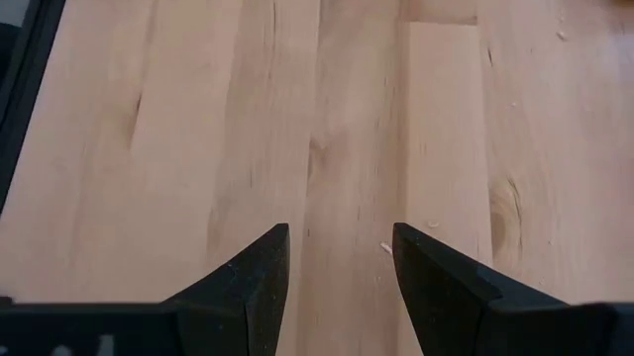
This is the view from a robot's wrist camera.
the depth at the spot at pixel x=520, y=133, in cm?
16.9 centimeters
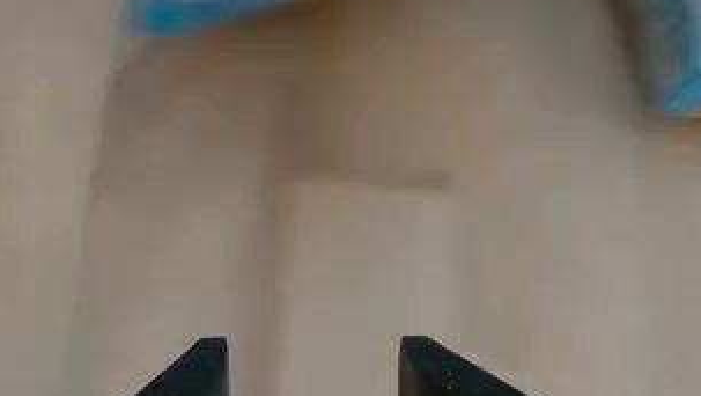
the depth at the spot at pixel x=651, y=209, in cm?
21.3 centimeters
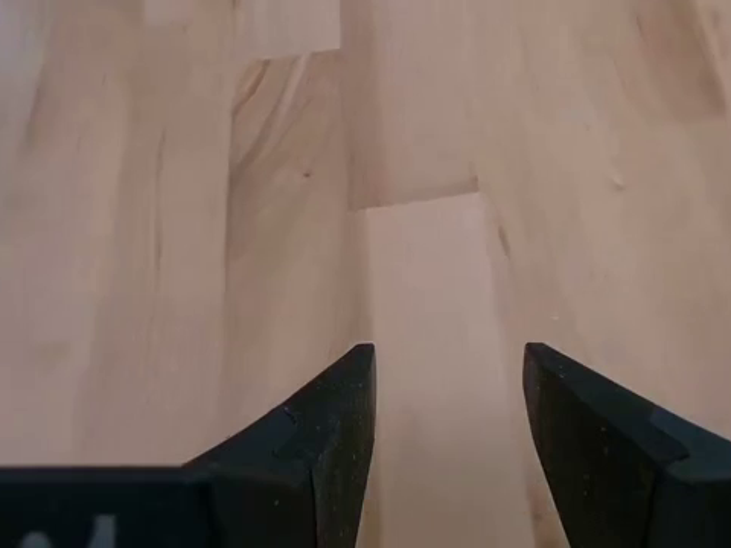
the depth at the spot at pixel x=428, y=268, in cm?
16.4 centimeters
